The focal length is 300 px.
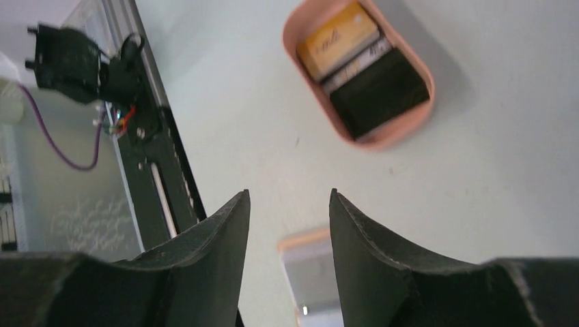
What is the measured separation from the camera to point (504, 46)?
273 mm

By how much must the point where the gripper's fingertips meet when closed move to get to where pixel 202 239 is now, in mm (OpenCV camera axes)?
(-24, 5, -64)

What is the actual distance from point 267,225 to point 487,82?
0.28 meters

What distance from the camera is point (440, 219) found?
28.1 centimetres

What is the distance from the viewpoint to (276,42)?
1.287 feet

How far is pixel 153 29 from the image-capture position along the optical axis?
0.52 m

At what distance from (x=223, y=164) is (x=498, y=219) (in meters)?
0.32

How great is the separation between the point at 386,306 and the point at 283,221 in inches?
11.80

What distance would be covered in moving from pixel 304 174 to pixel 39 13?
710 millimetres

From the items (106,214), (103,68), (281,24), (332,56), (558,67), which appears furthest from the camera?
(106,214)

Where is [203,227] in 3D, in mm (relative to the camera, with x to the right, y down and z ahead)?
(-29, 21, 95)

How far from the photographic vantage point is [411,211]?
294mm

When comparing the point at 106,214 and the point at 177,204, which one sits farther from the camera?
the point at 106,214

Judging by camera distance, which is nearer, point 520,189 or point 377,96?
point 520,189

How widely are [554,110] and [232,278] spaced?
30.1 centimetres

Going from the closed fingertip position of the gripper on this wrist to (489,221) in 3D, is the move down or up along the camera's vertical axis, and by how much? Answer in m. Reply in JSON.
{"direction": "down", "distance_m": 0.036}

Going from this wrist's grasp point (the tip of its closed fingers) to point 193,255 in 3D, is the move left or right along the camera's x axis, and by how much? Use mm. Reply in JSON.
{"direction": "left", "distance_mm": 22}

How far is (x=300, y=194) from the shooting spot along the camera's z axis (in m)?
0.35

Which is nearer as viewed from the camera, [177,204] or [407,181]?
[407,181]

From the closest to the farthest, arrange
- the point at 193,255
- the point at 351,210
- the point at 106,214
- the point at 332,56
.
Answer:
the point at 193,255 → the point at 351,210 → the point at 332,56 → the point at 106,214

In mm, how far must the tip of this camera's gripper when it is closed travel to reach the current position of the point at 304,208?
201

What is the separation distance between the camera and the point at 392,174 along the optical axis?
0.31 meters

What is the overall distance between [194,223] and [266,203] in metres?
0.12

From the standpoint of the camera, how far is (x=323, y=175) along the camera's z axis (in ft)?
1.12

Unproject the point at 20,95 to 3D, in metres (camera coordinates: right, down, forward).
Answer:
(-0.677, -0.171, 0.725)

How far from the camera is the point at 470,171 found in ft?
0.90

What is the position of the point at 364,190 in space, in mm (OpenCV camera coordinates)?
(78, 29, 317)
